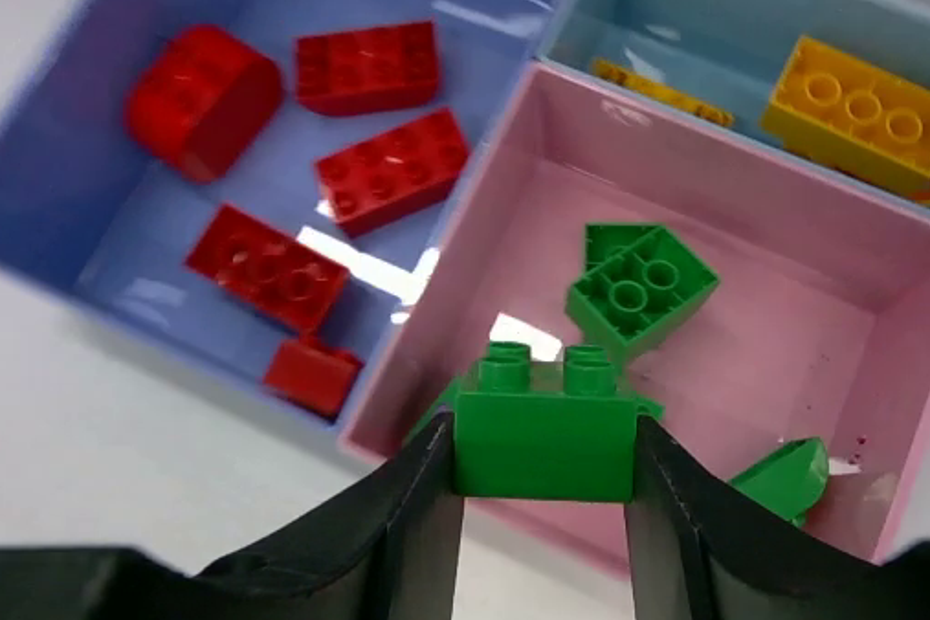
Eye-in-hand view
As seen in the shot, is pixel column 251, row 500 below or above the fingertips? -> Below.
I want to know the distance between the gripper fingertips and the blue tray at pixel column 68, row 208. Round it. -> 10 in.
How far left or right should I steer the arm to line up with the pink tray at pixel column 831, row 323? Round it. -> Right 5 in.
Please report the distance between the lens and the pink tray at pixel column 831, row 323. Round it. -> 12 in.
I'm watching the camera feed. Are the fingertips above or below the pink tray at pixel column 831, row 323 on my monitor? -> Below.
